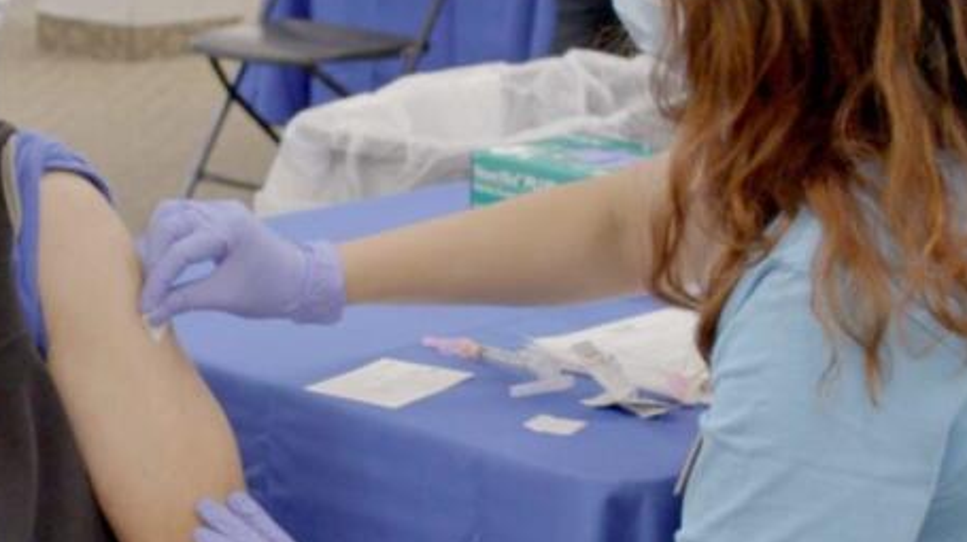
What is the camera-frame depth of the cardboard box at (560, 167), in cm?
230.5
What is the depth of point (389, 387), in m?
1.890
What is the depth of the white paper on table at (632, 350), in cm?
192.1
